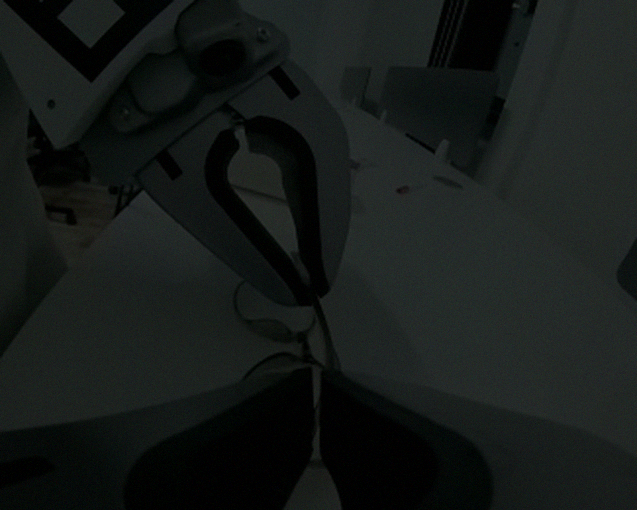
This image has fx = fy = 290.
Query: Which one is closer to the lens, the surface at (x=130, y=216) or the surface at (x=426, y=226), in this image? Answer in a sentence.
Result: The surface at (x=130, y=216) is closest.
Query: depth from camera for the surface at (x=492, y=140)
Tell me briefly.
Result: About 0.658m from the camera.
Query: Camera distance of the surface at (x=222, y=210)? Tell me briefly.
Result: Maybe 0.132m.
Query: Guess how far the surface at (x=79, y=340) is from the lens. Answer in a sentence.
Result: The surface at (x=79, y=340) sits about 0.133m away.
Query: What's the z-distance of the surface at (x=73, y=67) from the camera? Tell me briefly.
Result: 0.072m.
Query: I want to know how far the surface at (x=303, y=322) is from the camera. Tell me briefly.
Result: Roughly 0.187m.
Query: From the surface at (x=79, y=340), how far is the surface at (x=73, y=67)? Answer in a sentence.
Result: I'd say 0.134m.
